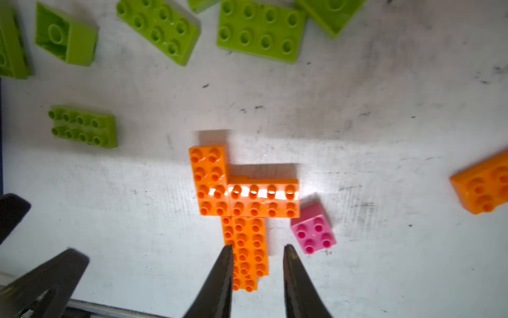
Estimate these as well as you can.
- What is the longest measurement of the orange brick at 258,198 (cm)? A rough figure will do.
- roughly 6 centimeters
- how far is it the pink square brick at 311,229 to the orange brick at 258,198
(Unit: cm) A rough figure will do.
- roughly 6 centimeters
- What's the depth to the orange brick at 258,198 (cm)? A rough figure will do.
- roughly 16 centimeters
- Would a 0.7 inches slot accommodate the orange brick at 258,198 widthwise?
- no
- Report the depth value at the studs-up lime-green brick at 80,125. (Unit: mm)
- roughly 176 millimeters
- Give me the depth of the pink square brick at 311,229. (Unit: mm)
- roughly 161 millimeters
